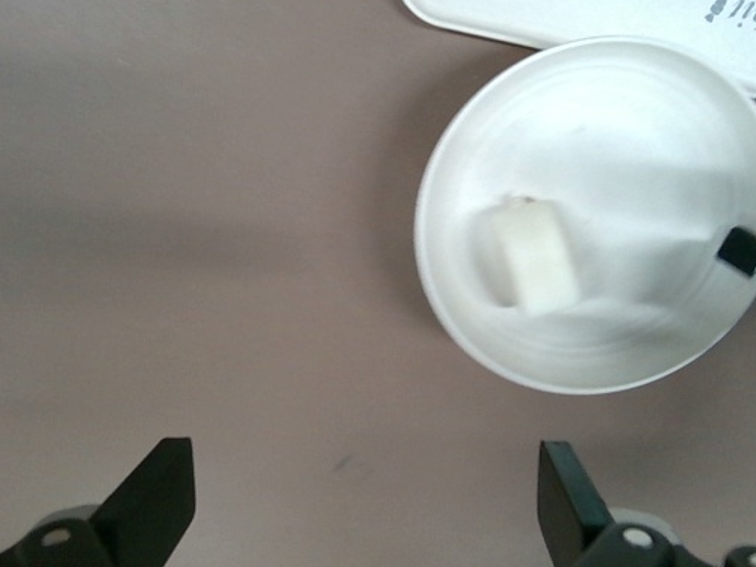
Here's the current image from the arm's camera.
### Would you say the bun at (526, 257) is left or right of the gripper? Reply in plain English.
Right.

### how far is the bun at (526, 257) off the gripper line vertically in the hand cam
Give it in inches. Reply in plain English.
1.6 in up in the tool frame.

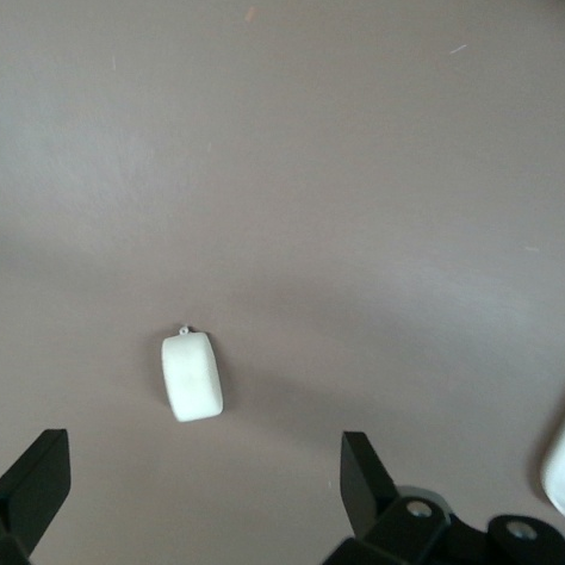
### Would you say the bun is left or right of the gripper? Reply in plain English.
Left.

